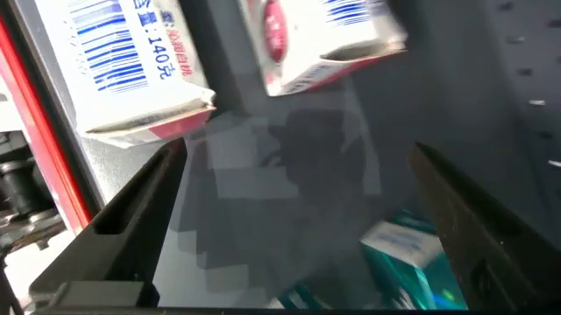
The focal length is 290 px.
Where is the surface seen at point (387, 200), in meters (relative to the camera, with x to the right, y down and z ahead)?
(0.075, 0.029, 0.198)

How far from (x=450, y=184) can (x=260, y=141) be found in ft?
0.359

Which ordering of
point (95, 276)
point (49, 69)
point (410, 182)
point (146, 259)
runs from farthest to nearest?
point (410, 182) → point (49, 69) → point (146, 259) → point (95, 276)

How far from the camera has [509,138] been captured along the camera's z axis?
0.219 m

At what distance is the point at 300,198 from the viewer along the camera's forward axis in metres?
0.185

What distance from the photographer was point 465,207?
8.7 centimetres

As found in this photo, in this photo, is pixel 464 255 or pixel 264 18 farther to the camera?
pixel 264 18

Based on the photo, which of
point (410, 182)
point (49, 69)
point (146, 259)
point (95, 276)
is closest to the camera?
point (95, 276)

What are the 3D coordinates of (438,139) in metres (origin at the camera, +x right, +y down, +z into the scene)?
(0.117, -0.014, 0.209)

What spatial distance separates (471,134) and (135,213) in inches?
9.01

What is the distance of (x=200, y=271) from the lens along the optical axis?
16.1 centimetres

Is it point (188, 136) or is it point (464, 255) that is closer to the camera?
point (464, 255)

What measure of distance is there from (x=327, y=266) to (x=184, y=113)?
13.3 cm

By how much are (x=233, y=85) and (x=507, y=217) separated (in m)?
0.143

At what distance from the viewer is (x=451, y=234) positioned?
0.306 feet

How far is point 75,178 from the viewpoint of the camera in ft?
0.462

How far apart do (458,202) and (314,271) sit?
0.115 metres

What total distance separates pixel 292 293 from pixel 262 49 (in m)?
0.147

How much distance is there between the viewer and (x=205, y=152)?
0.547 ft

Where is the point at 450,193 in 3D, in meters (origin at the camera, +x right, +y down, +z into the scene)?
(0.057, 0.012, 0.094)

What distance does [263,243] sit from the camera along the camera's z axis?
0.175m

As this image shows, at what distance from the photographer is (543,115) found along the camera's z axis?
8.18 inches

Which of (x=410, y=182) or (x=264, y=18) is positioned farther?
(x=410, y=182)
